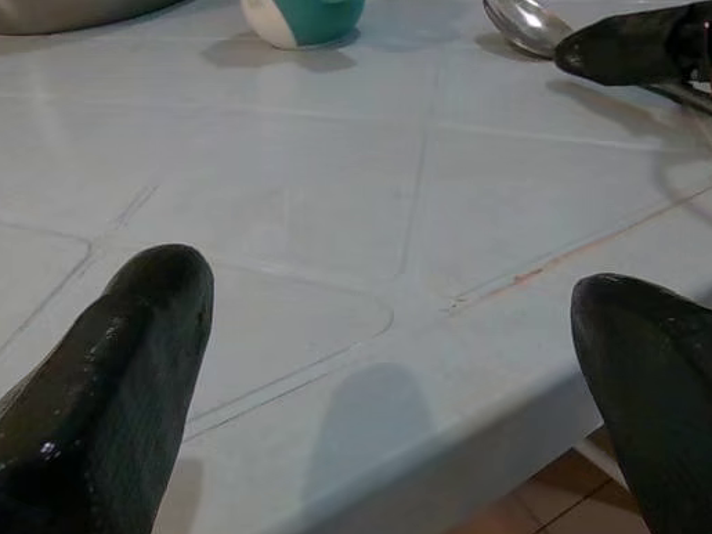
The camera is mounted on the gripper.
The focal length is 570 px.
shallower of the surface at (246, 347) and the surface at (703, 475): The surface at (703, 475).
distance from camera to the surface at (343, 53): 33 cm.
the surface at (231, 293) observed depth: 17 cm.
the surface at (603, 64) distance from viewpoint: 25 cm.
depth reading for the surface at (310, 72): 31 cm.
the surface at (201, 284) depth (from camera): 10 cm.
